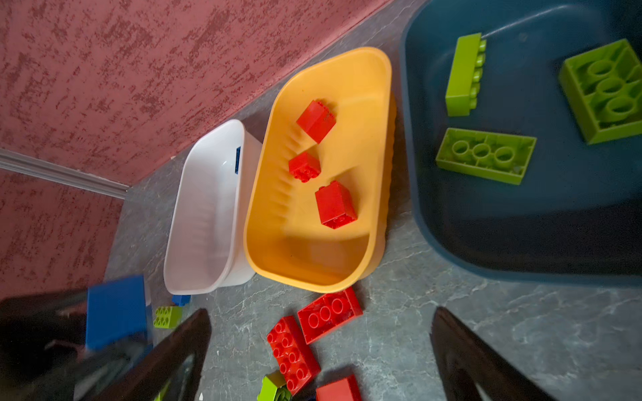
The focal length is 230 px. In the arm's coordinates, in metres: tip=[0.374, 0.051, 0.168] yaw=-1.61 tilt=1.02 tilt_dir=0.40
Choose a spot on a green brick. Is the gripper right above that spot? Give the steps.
Green brick: at (487, 155)
Spot straight below the gripper: (407, 310)
Gap right in the picture ≈ 0.090 m
Gap up in the picture ≈ 0.113 m
Picture right, in the arm's axes = (cos(yaw), sin(yaw)) = (cos(-1.61), sin(-1.61)) = (-0.039, -0.999)
Picture up, in the arm's axes = (-sin(yaw), cos(yaw)) = (0.999, -0.039)
Move = gap right × picture right + gap up × picture up = 0.090 × (-0.039, -0.999) + 0.113 × (0.999, -0.039) = (0.109, -0.094) m
New position = tip + move = (0.374, 0.051) + (0.109, -0.094) = (0.483, -0.043) m
Distance to move = √(0.109² + (-0.094)²) = 0.144 m
Lined up (within 0.02 m)? 0.144 ≥ 0.02, so no
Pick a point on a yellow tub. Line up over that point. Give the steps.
Yellow tub: at (317, 258)
Spot straight below the gripper: (407, 310)
Gap right in the picture ≈ -0.096 m
Gap up in the picture ≈ 0.052 m
Picture right, in the arm's axes = (cos(yaw), sin(yaw)) = (cos(-1.61), sin(-1.61)) = (-0.039, -0.999)
Picture up, in the arm's axes = (-sin(yaw), cos(yaw)) = (0.999, -0.039)
Move = gap right × picture right + gap up × picture up = -0.096 × (-0.039, -0.999) + 0.052 × (0.999, -0.039) = (0.056, 0.094) m
New position = tip + move = (0.374, 0.051) + (0.056, 0.094) = (0.430, 0.145) m
Distance to move = √(0.056² + 0.094²) = 0.109 m
Lined up before the move (within 0.02 m)? 0.109 ≥ 0.02, so no
